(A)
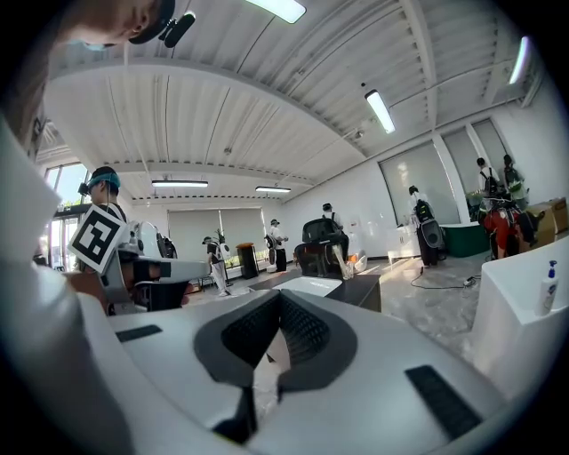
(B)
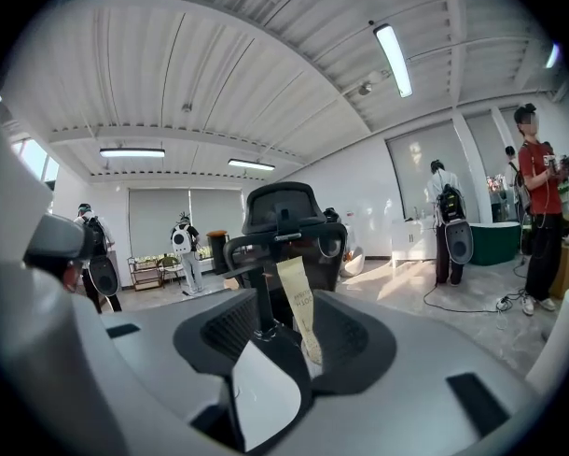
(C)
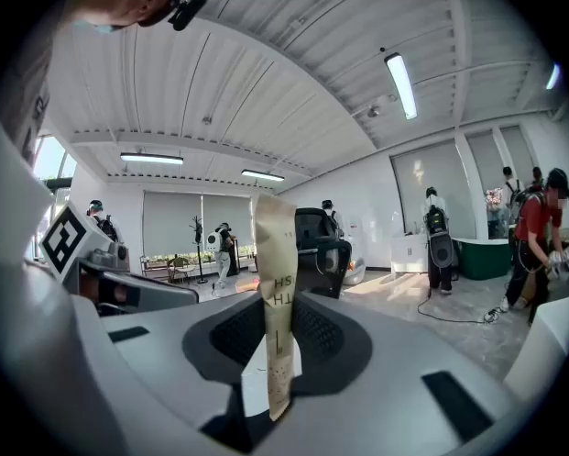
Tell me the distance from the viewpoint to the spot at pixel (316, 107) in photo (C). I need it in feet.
~5 ft
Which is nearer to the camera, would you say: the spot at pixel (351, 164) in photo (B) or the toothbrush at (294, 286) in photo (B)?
the toothbrush at (294, 286) in photo (B)
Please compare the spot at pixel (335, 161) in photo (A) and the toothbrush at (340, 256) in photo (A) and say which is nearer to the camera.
the toothbrush at (340, 256) in photo (A)
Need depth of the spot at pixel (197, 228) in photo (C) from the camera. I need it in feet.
~11 ft
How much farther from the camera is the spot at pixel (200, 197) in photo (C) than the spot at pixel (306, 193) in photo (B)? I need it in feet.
11 ft
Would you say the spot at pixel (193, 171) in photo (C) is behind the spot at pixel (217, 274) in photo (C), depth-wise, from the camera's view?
no
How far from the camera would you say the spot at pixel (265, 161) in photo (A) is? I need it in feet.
~9 ft
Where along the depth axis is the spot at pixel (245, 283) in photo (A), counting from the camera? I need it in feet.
~12 ft
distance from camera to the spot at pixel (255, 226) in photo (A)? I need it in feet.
~16 ft
